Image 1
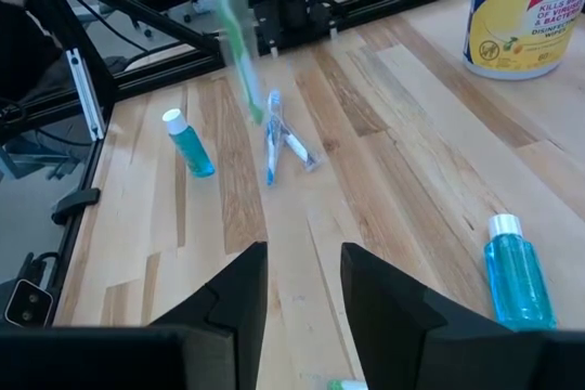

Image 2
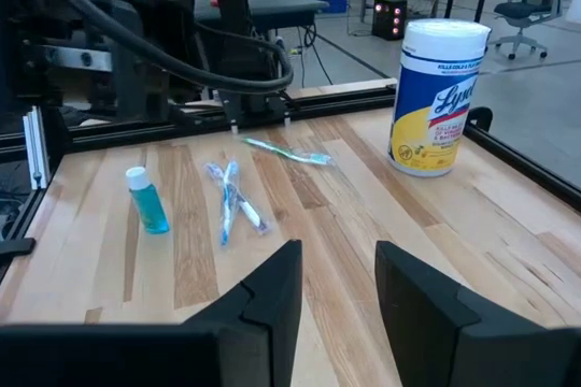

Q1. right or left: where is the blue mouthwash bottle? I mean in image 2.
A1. left

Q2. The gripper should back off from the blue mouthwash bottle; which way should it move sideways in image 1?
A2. left

